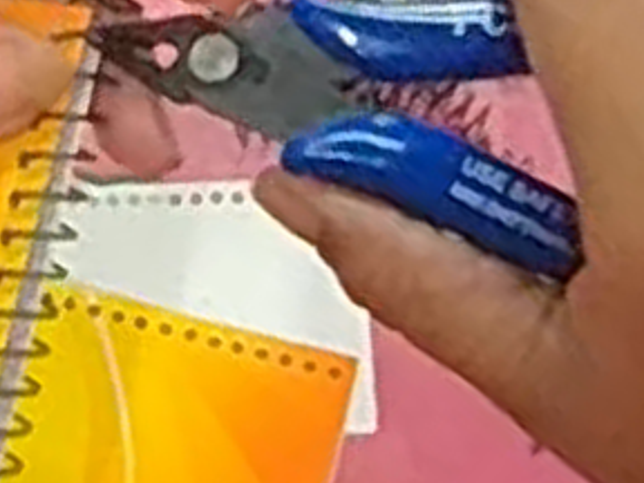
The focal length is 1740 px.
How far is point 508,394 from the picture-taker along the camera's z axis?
0.272 m

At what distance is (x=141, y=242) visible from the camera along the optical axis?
0.525m

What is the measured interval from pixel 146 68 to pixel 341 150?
0.034 metres

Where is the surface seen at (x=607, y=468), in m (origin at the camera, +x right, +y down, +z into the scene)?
(0.042, 0.034, 0.267)

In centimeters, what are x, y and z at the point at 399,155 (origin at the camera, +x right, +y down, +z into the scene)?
(1.2, -1.3, 27.6)

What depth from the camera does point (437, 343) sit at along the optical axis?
0.905 ft

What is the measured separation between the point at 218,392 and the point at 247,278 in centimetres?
8.9

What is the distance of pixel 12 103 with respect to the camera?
10.52 inches

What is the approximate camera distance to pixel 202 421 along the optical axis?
43.9 centimetres

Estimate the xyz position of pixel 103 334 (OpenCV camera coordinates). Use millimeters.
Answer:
(-56, 24, 443)

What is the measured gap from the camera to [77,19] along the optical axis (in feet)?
0.892

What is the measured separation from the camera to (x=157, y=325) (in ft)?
1.465

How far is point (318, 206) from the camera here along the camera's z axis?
0.919ft

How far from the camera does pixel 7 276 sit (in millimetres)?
270
